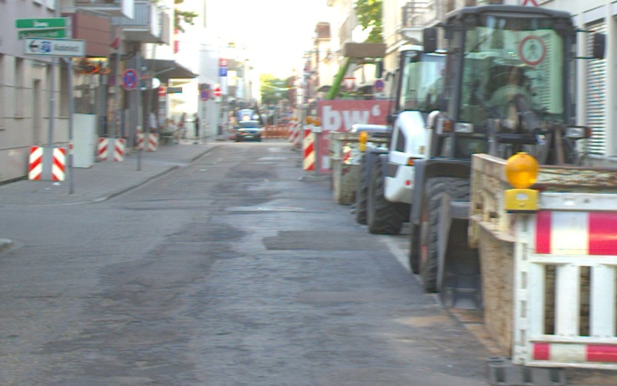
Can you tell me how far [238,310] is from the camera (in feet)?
49.3

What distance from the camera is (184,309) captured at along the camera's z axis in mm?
15250

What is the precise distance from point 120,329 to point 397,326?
1961 millimetres

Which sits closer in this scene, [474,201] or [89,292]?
[474,201]

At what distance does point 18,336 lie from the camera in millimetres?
13604

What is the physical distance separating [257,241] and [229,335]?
375 inches

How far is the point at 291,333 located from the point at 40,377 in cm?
266

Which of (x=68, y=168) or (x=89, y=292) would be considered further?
(x=68, y=168)

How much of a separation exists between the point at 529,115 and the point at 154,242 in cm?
618

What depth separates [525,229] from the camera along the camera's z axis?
12.1 m

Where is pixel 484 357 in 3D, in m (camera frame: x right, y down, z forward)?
(1.10, 1.01, 12.16)

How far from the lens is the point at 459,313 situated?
1482 centimetres

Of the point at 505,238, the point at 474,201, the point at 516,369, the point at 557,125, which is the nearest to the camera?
the point at 516,369

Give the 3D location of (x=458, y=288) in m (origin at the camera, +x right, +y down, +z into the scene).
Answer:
(1.20, 0.76, 15.78)

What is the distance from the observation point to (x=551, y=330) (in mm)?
11070

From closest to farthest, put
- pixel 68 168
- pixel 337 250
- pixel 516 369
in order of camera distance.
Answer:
pixel 516 369
pixel 337 250
pixel 68 168

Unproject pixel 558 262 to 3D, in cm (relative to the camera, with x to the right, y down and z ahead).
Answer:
(143, 40, 1114)

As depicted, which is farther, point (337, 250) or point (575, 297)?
point (337, 250)

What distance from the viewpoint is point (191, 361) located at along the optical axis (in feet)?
39.3

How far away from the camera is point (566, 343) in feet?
36.0

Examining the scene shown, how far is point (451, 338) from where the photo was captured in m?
13.1

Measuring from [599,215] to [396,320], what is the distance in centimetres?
356

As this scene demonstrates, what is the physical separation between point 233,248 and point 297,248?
2.34 ft
